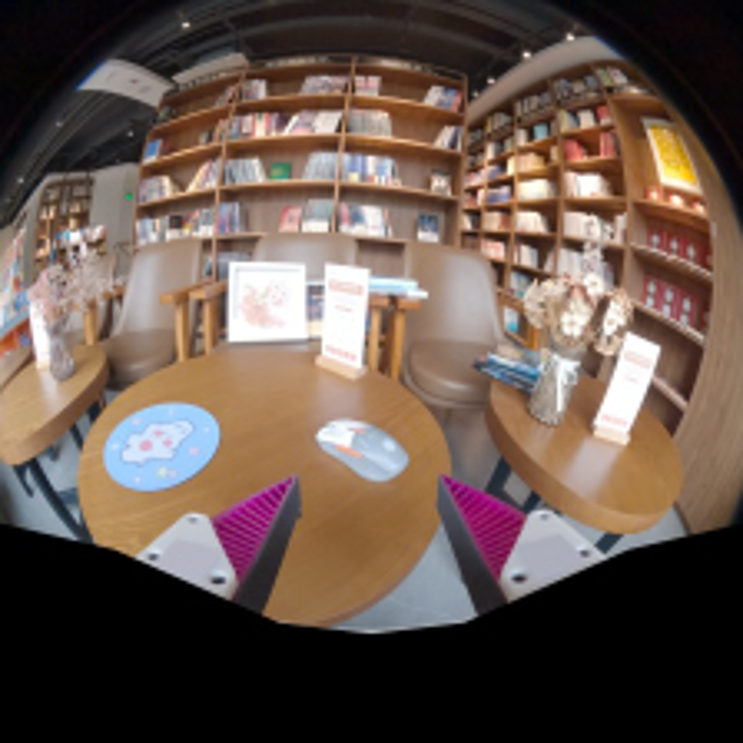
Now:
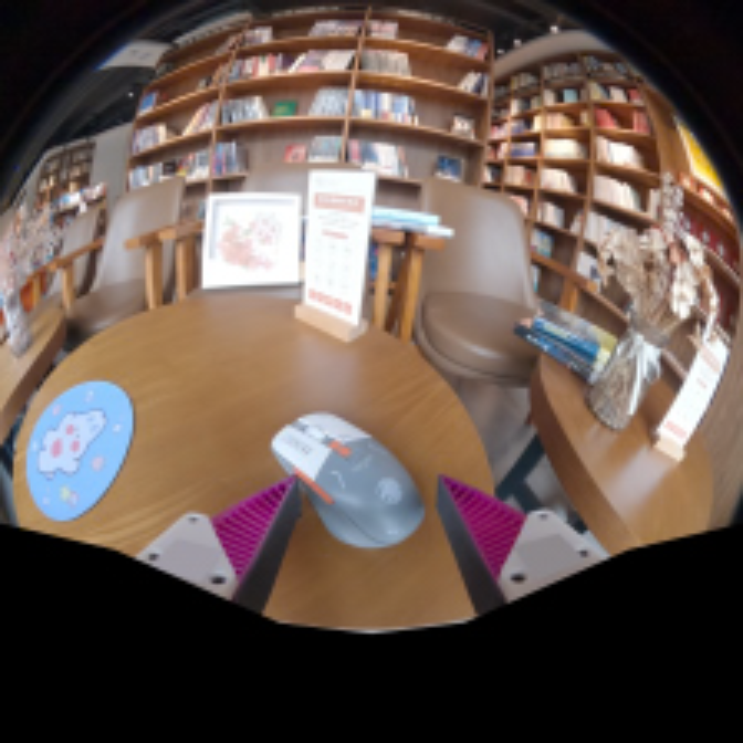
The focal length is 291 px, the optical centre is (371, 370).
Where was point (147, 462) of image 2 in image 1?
[236, 447]
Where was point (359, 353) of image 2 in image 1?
[363, 387]
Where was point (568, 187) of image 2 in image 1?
[541, 227]
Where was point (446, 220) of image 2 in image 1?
[422, 284]
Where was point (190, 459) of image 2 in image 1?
[267, 443]
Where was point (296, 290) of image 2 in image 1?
[307, 344]
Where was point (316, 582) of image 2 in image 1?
[350, 495]
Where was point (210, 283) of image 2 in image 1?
[235, 338]
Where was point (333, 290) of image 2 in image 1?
[343, 345]
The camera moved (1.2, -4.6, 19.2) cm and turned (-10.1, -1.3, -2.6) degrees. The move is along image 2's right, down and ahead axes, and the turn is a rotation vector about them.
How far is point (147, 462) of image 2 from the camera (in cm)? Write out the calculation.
Match in image 1: (236, 447)
Lens distortion: too large to triangulate
Estimated depth ≈ 18.2 cm
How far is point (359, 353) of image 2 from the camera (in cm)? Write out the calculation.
Match in image 1: (363, 387)
Lens distortion: small
Without the rotation = (363, 387) rotated by (10.1, 1.3, 2.6) degrees = (370, 335)
Shift in y = 335 − 353 = -18 px
Pixels from centre = 335 − 370 = -35 px
Depth = (focal length × move down − pixels from centre × move ahead) / shift = (291 × (-4.6) − (-35) × 19.2) / (-18) = (-1338.6 − (-672)) / (-18) = -666.6 / (-18) = 37.0 cm
